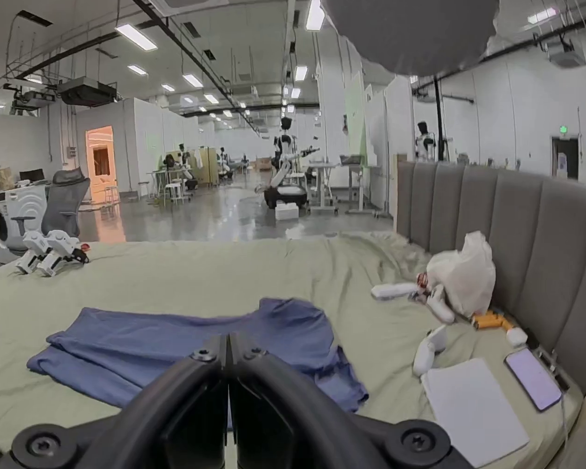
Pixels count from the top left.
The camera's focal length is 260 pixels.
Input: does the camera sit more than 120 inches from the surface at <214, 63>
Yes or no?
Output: Yes
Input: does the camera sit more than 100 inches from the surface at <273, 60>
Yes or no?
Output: Yes
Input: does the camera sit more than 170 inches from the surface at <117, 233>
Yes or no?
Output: No
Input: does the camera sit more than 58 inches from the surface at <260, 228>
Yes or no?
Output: Yes
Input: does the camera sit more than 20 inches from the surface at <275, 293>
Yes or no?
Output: Yes
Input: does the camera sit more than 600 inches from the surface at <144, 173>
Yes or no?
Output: No
